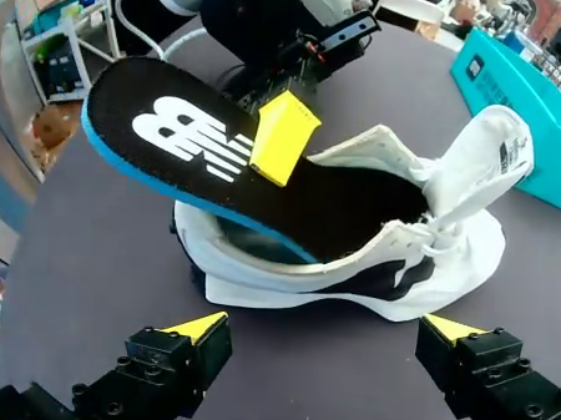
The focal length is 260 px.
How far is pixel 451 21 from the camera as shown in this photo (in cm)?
288.2

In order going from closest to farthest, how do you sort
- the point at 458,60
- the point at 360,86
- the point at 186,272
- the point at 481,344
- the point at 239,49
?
the point at 481,344
the point at 239,49
the point at 186,272
the point at 360,86
the point at 458,60

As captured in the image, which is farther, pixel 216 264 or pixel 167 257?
pixel 167 257

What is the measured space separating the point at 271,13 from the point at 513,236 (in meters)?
0.38

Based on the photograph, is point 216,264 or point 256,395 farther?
point 256,395

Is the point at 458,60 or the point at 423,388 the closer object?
the point at 423,388

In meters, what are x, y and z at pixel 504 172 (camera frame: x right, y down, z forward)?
(0.120, -0.023, 0.104)

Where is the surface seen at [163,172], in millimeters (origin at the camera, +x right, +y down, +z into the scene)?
(-38, -12, 79)

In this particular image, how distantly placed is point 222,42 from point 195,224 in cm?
13.1

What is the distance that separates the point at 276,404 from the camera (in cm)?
16.2

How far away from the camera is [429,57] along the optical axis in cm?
49.8

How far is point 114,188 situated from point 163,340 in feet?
0.79

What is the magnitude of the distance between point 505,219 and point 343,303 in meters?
0.27

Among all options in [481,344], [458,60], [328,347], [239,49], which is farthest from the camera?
[458,60]

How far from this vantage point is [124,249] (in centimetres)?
21.8

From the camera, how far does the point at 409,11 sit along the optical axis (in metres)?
1.08

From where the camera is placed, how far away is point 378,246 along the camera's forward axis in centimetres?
12.1

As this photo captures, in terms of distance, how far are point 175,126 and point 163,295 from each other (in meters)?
0.16

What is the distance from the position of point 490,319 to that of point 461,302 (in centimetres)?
4.8

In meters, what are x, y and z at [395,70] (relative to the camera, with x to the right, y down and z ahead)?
(0.211, -0.277, 0.423)

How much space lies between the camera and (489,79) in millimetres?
321

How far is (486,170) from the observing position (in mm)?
119

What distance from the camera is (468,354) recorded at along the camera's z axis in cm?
5.6
